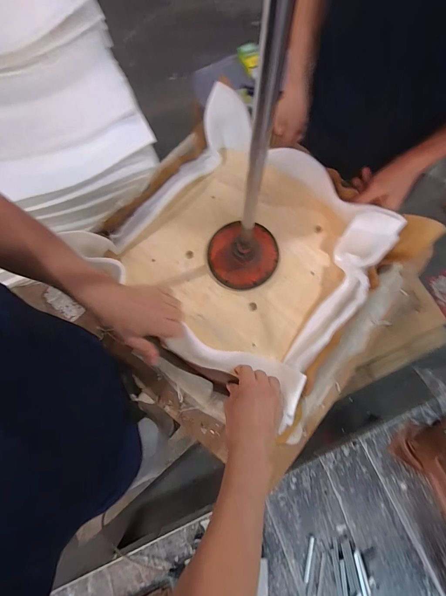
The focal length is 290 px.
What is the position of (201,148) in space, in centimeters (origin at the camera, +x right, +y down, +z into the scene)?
(-4.9, -34.0, 66.1)

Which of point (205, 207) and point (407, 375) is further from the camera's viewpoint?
point (407, 375)

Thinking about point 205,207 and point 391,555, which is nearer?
point 205,207

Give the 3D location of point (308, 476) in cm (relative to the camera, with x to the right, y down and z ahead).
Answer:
(24.0, 50.1, 81.7)

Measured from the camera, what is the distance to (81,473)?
441mm

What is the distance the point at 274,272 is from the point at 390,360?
1258mm

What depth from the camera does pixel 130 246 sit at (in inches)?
24.42

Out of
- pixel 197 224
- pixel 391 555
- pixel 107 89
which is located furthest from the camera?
pixel 107 89

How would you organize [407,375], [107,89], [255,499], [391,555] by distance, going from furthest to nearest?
[407,375] → [107,89] → [391,555] → [255,499]

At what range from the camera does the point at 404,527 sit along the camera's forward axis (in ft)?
2.526

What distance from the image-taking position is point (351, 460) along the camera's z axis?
0.822 meters

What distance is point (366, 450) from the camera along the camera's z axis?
0.826 metres

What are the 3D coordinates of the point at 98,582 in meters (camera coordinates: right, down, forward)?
(-0.323, 0.739, 0.755)

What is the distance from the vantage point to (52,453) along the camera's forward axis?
447 millimetres

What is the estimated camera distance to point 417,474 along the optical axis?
2.629 ft

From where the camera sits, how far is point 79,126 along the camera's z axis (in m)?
1.085

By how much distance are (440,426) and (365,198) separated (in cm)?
67.9

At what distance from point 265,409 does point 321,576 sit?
2.220 feet

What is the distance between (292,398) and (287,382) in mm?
26

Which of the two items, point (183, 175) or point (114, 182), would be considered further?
point (114, 182)

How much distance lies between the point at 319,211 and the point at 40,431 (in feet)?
2.120

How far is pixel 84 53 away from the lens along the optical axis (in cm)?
110.7

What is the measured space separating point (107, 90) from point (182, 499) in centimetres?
177.1
